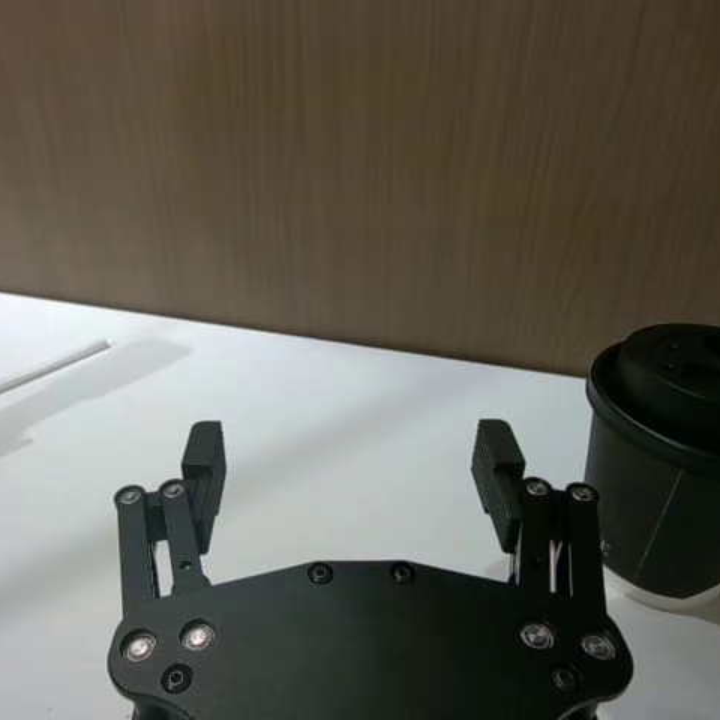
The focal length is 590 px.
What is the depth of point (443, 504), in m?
0.32
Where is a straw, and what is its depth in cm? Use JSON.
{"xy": [33, 374], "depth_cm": 43.0}
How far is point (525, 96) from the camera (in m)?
0.34
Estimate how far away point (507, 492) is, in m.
0.15
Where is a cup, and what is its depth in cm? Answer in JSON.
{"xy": [692, 465], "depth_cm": 20.2}
